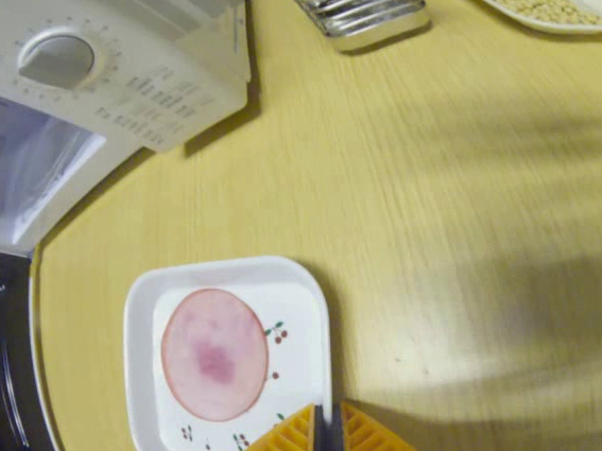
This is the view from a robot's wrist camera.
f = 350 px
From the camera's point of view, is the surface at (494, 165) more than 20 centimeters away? No.
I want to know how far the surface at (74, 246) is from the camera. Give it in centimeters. About 30.8 centimeters from the camera.
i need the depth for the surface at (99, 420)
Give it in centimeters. Approximately 22.1 centimeters.
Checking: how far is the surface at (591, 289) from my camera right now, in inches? The surface at (591, 289) sits about 3.7 inches away.
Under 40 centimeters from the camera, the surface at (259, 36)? Yes.
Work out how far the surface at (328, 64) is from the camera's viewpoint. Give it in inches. About 8.0 inches from the camera.
